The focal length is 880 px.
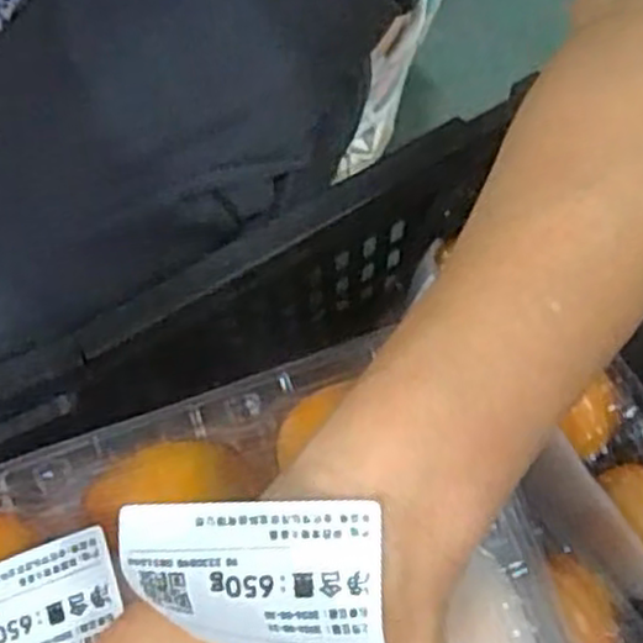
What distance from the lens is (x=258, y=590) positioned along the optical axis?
0.667ft

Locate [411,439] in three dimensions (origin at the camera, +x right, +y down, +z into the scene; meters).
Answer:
(0.022, 0.029, 0.215)

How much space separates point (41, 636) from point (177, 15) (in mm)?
269

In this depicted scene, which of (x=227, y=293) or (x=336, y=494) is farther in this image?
(x=227, y=293)

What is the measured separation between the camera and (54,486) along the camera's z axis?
290 mm

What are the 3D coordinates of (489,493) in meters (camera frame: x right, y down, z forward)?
(0.043, 0.044, 0.223)

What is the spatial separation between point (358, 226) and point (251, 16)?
0.112 m

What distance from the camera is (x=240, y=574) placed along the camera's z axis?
20.4cm

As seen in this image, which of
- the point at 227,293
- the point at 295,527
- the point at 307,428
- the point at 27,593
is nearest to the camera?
the point at 295,527

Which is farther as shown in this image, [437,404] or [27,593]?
[27,593]

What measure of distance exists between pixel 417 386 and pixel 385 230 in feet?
0.679

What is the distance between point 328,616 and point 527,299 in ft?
0.319

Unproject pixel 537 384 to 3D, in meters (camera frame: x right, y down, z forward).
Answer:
(0.057, 0.017, 0.231)

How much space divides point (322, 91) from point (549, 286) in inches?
9.45

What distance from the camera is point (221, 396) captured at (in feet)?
0.978

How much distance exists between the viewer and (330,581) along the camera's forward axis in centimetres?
20.8

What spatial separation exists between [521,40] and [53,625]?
722mm

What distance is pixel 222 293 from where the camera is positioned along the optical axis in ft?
1.237

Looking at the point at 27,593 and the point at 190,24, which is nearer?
the point at 27,593

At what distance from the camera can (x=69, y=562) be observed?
0.838 feet

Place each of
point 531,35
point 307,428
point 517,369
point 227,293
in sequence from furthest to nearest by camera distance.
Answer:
1. point 531,35
2. point 227,293
3. point 307,428
4. point 517,369

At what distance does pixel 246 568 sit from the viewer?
0.205m

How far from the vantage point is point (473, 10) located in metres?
0.831
